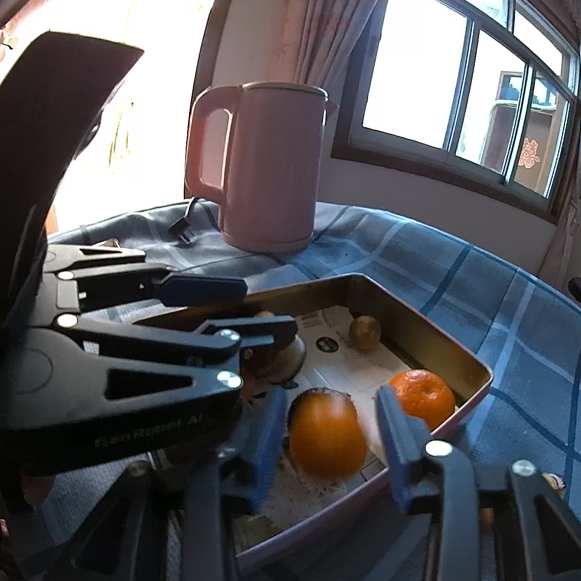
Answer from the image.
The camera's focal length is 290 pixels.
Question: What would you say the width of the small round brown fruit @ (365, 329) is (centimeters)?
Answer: Roughly 2.5 centimeters.

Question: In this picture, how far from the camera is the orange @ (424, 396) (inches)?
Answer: Estimated at 6.3 inches.

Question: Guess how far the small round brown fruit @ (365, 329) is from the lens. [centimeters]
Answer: I'd say 23.0 centimeters.

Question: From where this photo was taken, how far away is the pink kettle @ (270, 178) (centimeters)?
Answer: It's roughly 32.9 centimeters from the lens.

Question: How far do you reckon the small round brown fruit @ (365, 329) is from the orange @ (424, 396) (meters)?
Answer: Around 0.083 meters.

